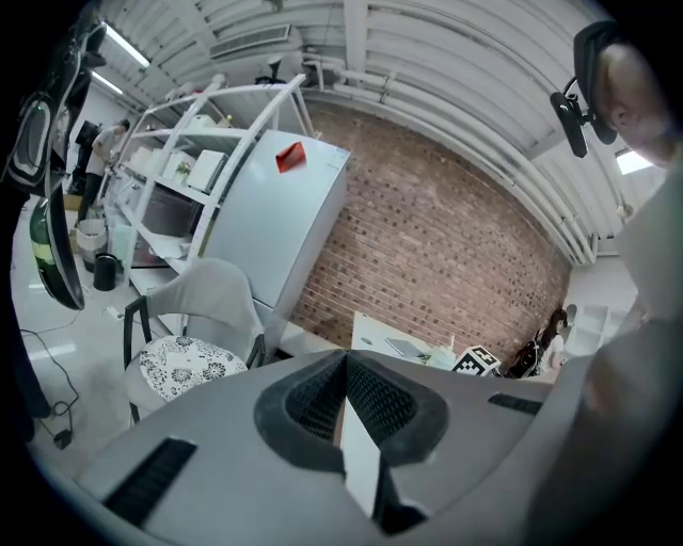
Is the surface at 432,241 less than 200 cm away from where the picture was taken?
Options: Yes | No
Yes
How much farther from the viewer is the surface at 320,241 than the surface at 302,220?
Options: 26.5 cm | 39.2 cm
39.2 cm
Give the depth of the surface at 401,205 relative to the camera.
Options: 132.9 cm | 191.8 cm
132.9 cm
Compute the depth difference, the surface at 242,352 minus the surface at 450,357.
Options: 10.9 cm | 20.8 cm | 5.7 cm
20.8 cm
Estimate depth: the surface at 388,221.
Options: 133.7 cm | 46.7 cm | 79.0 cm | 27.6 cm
133.7 cm
